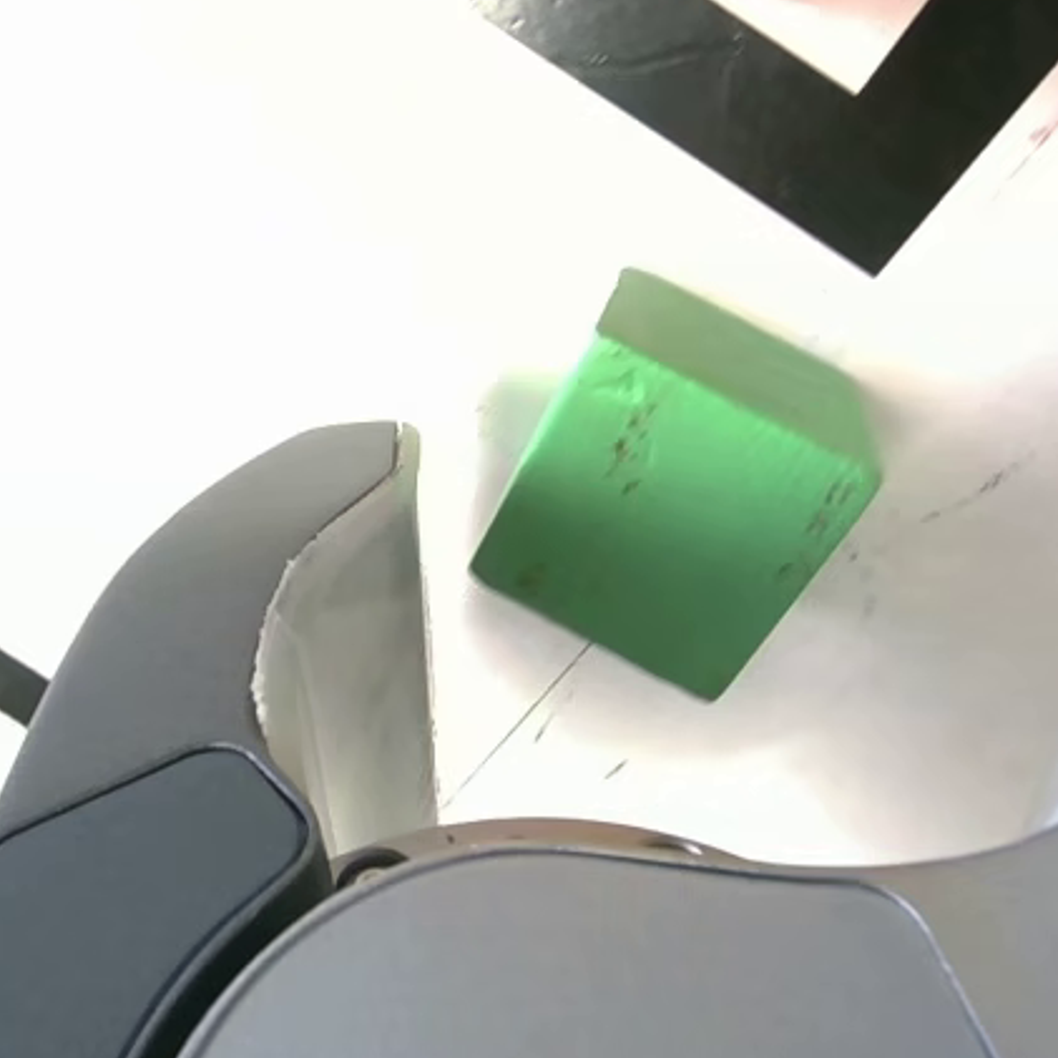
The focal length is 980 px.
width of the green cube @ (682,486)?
3.9 cm
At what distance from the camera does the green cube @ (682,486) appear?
12.3 cm
